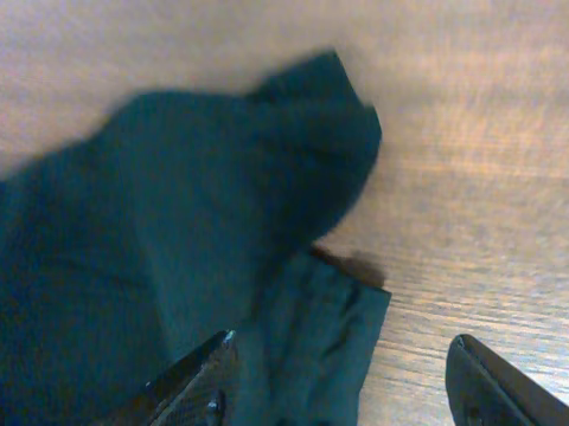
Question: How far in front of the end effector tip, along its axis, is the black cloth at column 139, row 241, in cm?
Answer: about 12.3 cm

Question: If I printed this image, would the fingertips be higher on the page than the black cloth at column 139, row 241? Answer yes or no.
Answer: no

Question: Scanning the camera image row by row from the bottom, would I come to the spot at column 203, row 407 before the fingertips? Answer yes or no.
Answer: yes

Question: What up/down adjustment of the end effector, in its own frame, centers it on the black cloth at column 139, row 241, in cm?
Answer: down: 3.8 cm

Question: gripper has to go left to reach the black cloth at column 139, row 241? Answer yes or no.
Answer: yes

